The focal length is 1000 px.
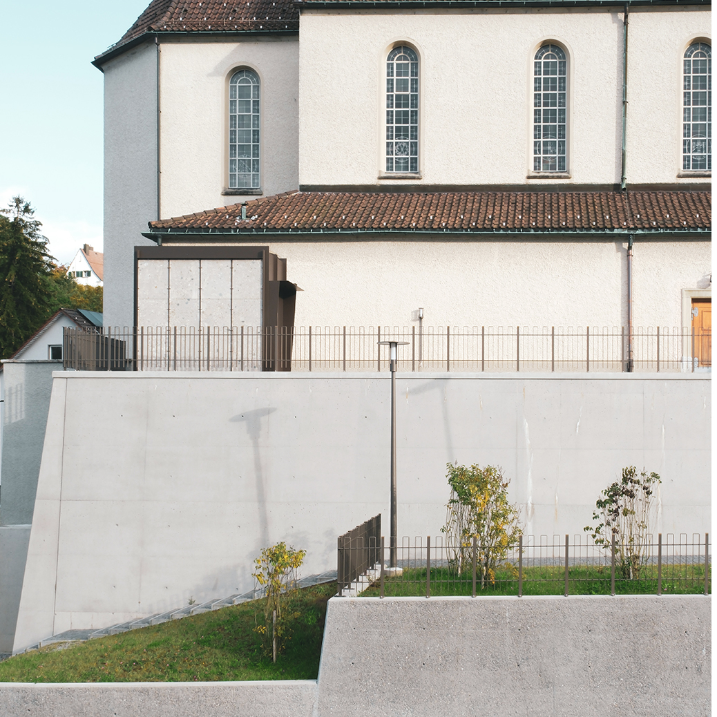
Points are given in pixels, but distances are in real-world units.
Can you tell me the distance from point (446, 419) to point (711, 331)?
742 cm

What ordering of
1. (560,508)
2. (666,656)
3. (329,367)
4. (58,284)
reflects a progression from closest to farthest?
(666,656)
(560,508)
(329,367)
(58,284)

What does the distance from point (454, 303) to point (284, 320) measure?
4.02 m

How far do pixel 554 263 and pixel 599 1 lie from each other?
299 inches

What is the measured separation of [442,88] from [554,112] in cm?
305

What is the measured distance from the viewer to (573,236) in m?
23.6

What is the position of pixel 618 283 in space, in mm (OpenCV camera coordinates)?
(6126, -1763, 23675)

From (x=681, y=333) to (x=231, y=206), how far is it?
11.8 meters

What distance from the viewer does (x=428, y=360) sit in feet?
76.0

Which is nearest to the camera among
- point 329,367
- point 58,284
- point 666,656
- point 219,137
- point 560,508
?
point 666,656

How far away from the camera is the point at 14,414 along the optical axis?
2561 centimetres

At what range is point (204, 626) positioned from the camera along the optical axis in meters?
17.9

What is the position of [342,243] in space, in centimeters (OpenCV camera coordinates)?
(-39, -274, 2390)

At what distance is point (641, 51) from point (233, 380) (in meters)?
14.4

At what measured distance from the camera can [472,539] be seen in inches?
669

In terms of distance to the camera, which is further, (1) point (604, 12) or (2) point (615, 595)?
(1) point (604, 12)

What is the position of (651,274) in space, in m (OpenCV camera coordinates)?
(6.90, -1.97, 23.67)

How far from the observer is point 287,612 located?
1737 centimetres

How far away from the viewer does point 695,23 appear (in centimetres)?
2612

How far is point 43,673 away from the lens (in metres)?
16.7

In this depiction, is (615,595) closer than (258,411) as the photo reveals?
Yes

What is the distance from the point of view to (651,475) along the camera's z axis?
18.2 meters

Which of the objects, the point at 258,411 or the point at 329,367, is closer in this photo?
the point at 258,411
